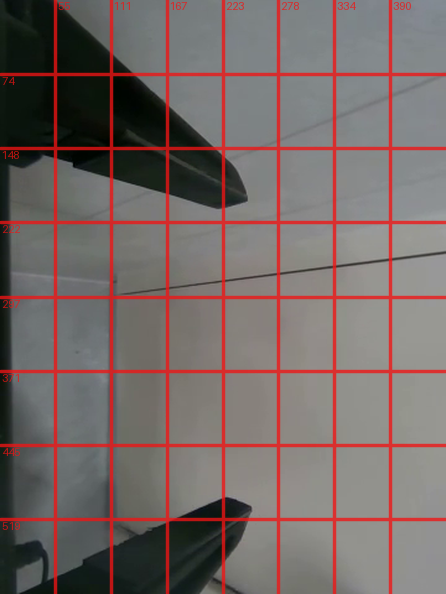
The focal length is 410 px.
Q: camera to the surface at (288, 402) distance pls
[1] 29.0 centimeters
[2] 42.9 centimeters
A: 2
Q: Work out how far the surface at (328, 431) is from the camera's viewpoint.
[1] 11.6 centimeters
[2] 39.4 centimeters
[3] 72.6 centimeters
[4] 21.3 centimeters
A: 2
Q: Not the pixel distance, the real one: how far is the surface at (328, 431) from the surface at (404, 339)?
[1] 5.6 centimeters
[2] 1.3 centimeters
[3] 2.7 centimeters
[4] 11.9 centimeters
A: 4
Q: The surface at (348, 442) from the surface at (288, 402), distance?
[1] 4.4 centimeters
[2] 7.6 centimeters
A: 2
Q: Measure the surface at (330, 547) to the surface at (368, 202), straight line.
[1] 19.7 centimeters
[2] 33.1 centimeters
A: 2
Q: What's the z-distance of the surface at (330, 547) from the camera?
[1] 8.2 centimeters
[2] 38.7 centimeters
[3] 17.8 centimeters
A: 2
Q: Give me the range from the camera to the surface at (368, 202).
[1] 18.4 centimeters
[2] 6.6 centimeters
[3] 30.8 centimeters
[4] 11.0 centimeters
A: 3
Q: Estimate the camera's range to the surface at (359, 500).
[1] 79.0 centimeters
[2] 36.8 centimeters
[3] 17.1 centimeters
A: 2
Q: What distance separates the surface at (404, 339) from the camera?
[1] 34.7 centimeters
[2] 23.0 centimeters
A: 1
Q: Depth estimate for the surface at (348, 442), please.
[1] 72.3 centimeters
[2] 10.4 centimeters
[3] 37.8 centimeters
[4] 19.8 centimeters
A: 3
